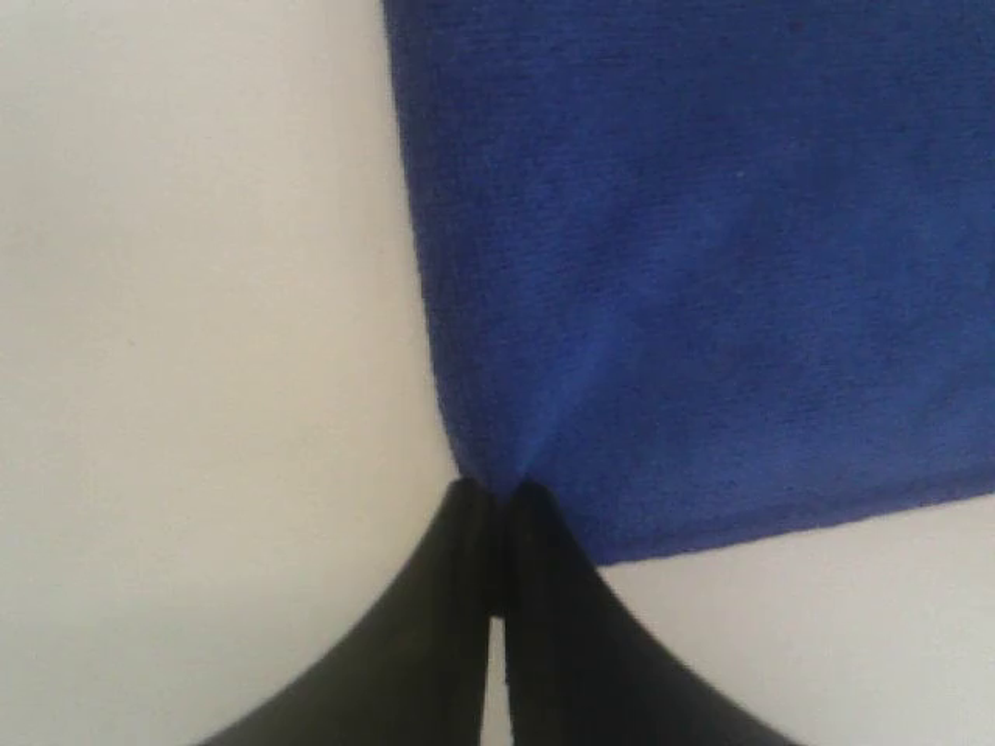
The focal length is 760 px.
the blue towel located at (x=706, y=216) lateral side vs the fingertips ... Right.
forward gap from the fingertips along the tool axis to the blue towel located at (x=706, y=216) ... 2 centimeters.
